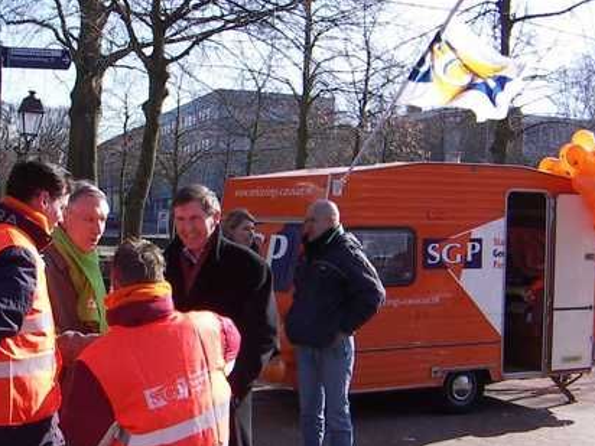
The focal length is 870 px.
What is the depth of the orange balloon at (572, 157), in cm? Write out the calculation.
Edge pixels: (573, 143), (573, 174)
Actual span: about 33.5 cm
Span in the image = 174 - 143 = 31 px
Distance = focal length * actual span / span in the image = 870 * 33.5 / 31 = 940.2 cm
